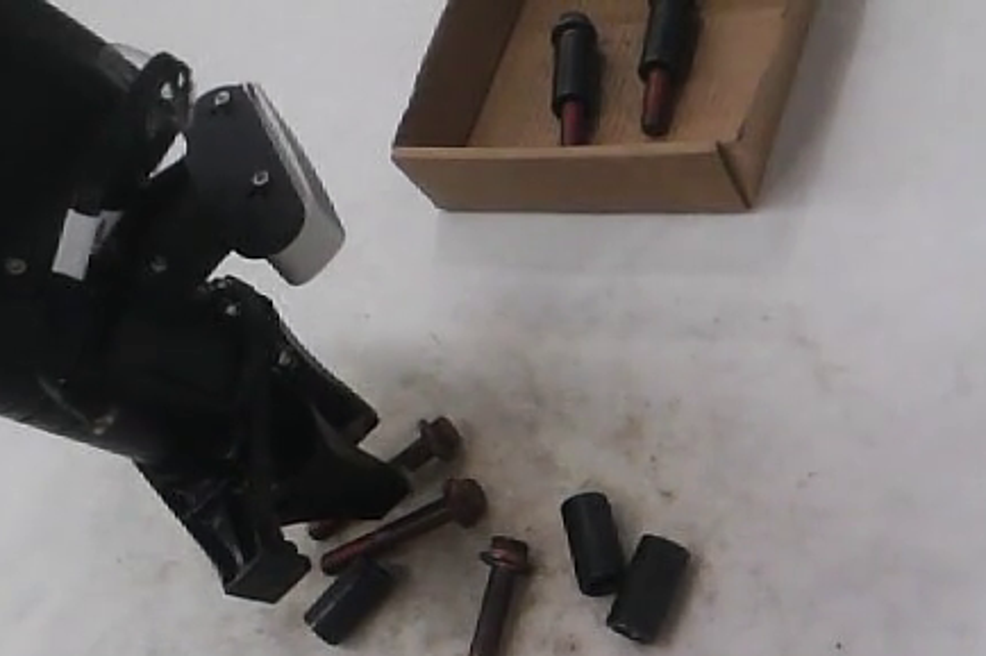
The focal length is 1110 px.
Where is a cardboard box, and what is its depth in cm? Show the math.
Pixel: (578, 166)
Edges: (407, 106), (784, 106)
Size in the image = 784 - 407 = 377 px
Physical size ~ 16.3 cm
Depth = focal length * physical size / size in the image = 1110 * 16.3 / 377 = 48.0 cm
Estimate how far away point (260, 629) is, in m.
0.454
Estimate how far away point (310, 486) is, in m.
0.395
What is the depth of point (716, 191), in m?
0.425
